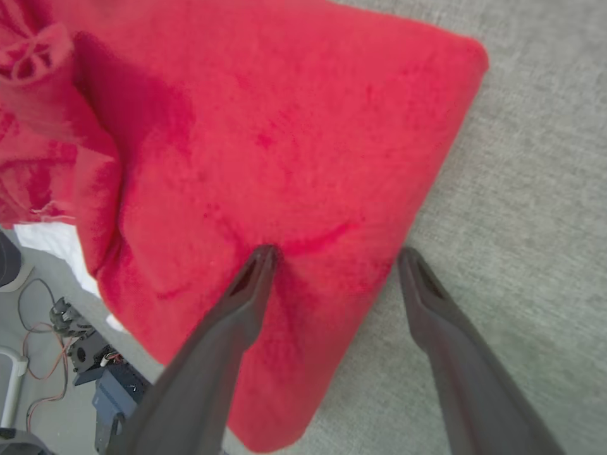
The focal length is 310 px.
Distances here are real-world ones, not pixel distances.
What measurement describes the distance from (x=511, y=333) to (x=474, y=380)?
42 mm

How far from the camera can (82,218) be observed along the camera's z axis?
0.146m

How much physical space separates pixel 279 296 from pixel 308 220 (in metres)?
0.031

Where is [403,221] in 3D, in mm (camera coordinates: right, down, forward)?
(32, -2, 98)

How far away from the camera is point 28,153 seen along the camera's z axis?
14.9 cm

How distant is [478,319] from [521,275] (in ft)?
0.062

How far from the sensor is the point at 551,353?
8.7 centimetres

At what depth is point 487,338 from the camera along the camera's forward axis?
95 millimetres

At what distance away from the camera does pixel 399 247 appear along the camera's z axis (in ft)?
0.334

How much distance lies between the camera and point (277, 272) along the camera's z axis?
0.384ft

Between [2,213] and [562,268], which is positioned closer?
[562,268]

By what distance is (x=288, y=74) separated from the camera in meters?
0.111

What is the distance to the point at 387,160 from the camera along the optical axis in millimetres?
98

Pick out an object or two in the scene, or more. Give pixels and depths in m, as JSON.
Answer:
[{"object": "garment", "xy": [249, 139], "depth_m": 0.121}]

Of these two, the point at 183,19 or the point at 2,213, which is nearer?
the point at 183,19

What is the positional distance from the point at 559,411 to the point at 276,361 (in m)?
0.093

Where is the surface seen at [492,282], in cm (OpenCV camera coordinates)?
(5.9, 1.7, 9.2)

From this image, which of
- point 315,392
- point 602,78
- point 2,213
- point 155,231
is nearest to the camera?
point 602,78
